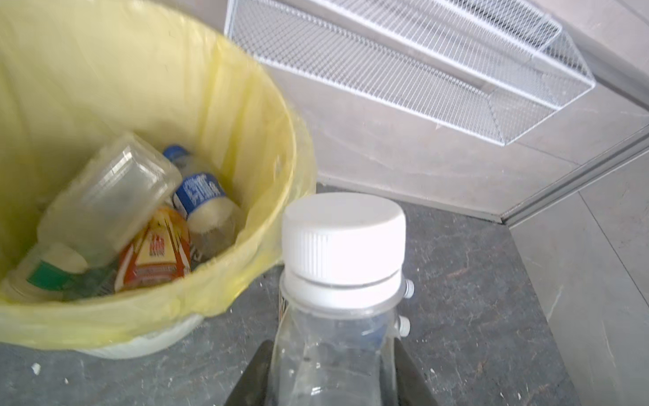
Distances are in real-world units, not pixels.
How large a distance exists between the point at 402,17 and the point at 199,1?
0.267 metres

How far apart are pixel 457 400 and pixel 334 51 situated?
0.576m

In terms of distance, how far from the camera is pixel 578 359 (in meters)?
0.689

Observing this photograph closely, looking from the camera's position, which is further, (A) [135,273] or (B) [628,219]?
(B) [628,219]

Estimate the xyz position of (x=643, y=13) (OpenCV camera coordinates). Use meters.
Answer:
(0.470, -0.261, 0.413)

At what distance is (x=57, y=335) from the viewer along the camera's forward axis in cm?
16.2

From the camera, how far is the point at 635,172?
0.643 m

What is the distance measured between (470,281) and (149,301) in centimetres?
68.6

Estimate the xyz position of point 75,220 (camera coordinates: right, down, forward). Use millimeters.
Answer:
(-209, 13, 257)

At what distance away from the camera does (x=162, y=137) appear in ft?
1.276

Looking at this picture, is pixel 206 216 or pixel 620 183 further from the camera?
pixel 620 183

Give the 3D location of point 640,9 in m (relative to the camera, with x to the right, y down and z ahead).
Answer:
(0.460, -0.263, 0.408)

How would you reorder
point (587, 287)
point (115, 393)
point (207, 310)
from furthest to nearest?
1. point (587, 287)
2. point (115, 393)
3. point (207, 310)

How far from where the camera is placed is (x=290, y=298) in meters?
0.083

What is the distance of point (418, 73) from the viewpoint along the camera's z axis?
1.419ft

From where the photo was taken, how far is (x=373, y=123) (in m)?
0.562

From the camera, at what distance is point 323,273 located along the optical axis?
0.247ft

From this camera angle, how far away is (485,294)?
68.6 cm

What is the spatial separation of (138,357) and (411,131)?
0.552 metres

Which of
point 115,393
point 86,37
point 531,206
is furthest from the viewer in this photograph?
point 531,206

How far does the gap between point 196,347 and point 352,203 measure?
418 millimetres

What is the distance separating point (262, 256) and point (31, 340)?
126 millimetres

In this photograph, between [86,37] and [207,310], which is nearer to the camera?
[207,310]
